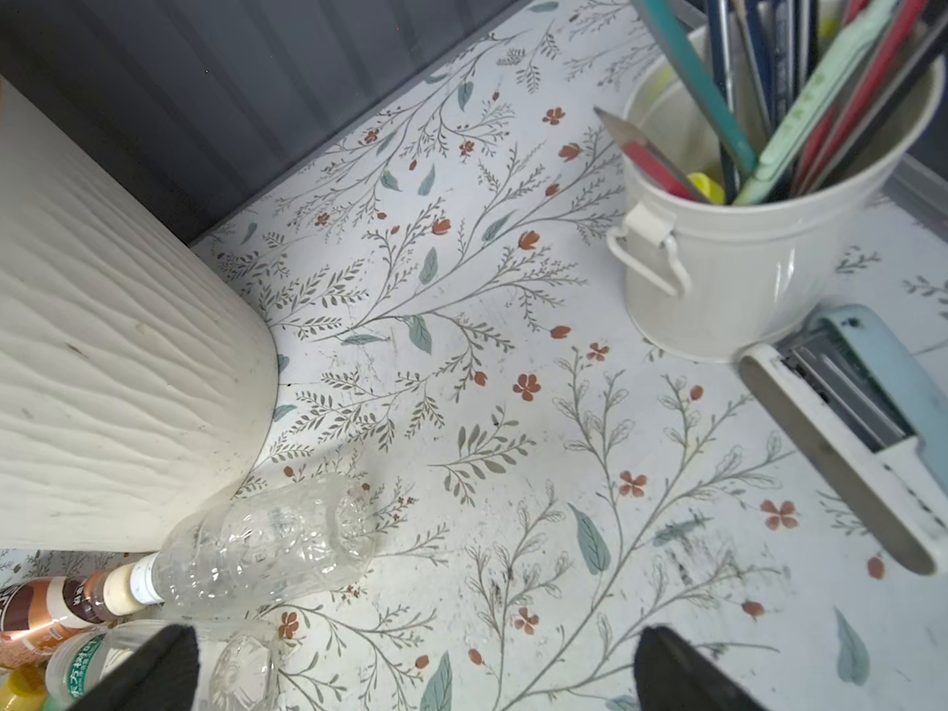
**If your eyes travel up the frame, which of the pen cup seen at (757, 266) or the stapler seen at (885, 431) is the final one they meet?**
the pen cup

**To set a cup down right next to the pen cup seen at (757, 266), which side of the image should it go on, right or left?**
right

**Turn the image a quarter turn anticlockwise: which of the pen cup seen at (757, 266) or the stapler seen at (885, 431) is then nearer the left-hand edge?**
the pen cup

